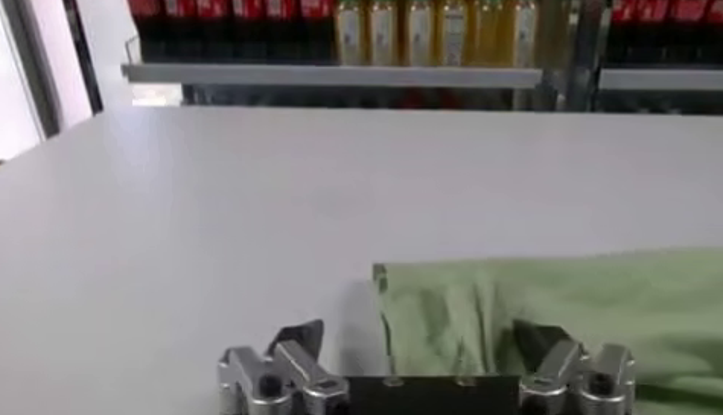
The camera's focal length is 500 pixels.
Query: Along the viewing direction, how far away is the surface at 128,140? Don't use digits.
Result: Forty-nine centimetres
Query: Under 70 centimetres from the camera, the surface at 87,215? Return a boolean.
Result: True
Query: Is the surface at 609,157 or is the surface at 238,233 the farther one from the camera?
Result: The surface at 609,157
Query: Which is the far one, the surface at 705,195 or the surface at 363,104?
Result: The surface at 363,104
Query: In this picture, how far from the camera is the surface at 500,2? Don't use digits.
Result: One hundred one centimetres
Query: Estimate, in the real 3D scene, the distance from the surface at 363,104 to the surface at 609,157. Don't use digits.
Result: Ninety-three centimetres
